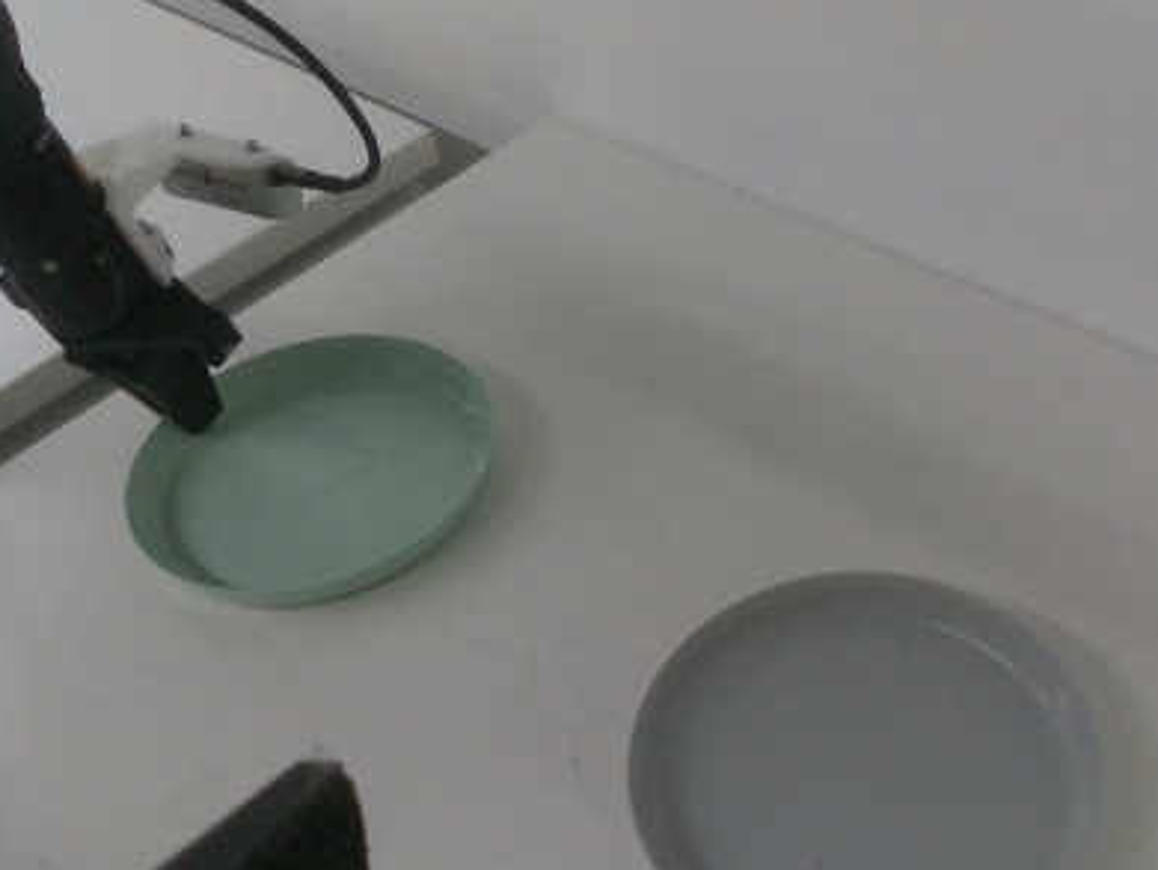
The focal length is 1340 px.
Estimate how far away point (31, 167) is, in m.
0.543
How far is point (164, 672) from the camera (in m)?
0.609
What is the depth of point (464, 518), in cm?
66.1
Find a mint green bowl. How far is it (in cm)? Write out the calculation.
Pixel: (292, 506)
Opposite edges: (127, 518), (490, 427)
Span in pixels = sqrt((490 - 127)**2 + (518 - 427)**2) = 374 px
Real span ~ 18.2 cm
Depth = focal length * real span / span in pixels = 1340 * 18.2 / 374 = 65.2 cm
